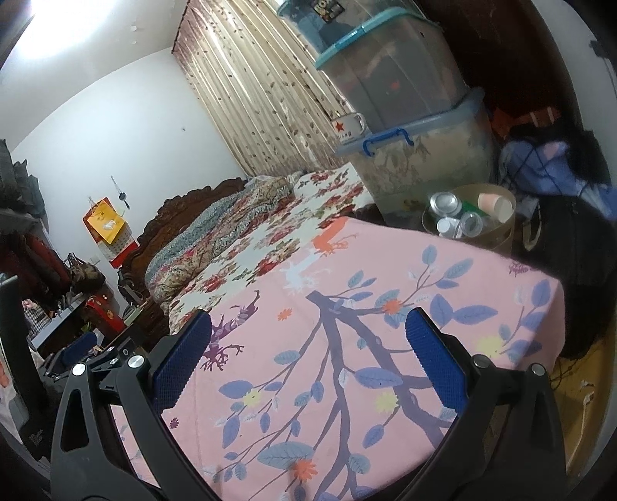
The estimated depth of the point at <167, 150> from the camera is 212.0 cm.
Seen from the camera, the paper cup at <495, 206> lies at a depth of 35.2 cm.
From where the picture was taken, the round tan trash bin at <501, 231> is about 31.4 cm away.
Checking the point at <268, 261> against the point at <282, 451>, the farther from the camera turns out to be the point at <268, 261>.
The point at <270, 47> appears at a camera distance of 121.2 cm.
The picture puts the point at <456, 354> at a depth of 6.9 cm.
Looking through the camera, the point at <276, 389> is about 27.6 cm away.
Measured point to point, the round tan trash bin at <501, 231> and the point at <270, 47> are 175.5 cm apart.
